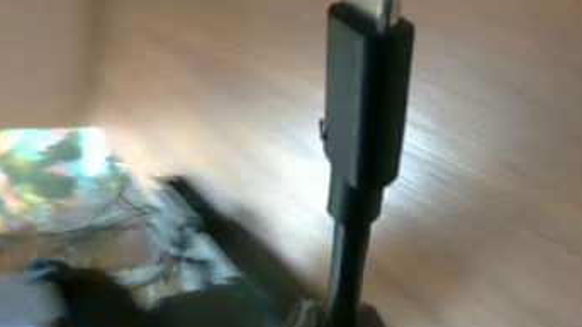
Input: quick check: the point at x=294, y=109 or the point at x=475, y=88 closer to cam? Reply in plain English.
Output: The point at x=475, y=88 is closer.
Input: Between the point at x=106, y=72 and the point at x=514, y=38, which is further from where the shot was taken? Reply in plain English.
Output: The point at x=106, y=72 is deeper.
Input: For this image, determine the depth of the point at x=447, y=65. Reply in plain English.
Output: Estimated at 27.1 cm.
Input: What's the straight distance from the point at x=151, y=55 over to the point at x=294, y=109? Reply in plain English.
Output: roughly 27.0 cm
Input: What's the distance to the point at x=111, y=87 from the camera position? Reply in plain English.
Output: Close to 71.4 cm.
